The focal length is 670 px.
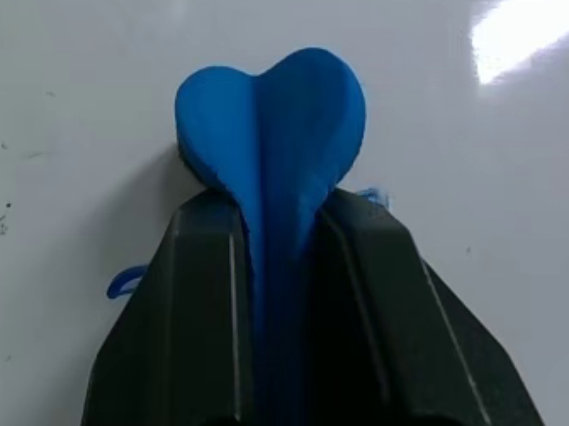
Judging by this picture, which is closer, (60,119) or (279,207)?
(279,207)

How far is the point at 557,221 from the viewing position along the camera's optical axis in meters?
0.113

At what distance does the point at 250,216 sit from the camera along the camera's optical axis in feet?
0.292

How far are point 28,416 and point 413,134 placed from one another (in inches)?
3.00

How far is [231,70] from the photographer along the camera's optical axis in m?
0.105

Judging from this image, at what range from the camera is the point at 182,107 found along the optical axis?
0.318 feet

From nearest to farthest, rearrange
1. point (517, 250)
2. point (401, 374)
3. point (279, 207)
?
point (401, 374) < point (279, 207) < point (517, 250)

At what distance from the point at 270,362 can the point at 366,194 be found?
3.9 cm

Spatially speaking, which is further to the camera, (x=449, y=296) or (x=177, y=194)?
(x=177, y=194)

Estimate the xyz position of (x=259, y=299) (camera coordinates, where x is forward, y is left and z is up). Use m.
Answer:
(0.086, 0.003, -0.011)

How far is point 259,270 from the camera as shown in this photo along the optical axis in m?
0.088

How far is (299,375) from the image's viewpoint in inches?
3.23

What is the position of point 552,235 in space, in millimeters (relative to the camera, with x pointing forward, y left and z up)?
(112, -42, -3)

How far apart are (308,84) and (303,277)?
1.21 inches

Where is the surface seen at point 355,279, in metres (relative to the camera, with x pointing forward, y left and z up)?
(0.072, -0.007, -0.007)

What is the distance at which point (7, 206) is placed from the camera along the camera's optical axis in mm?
111

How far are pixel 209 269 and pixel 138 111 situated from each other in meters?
0.054

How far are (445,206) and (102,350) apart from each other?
64 mm

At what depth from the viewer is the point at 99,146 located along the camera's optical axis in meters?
0.114

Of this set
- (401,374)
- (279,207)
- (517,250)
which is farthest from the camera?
(517,250)

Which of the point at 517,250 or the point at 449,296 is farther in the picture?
the point at 517,250

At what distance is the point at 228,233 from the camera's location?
0.248 ft

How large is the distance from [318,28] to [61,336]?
0.226 feet
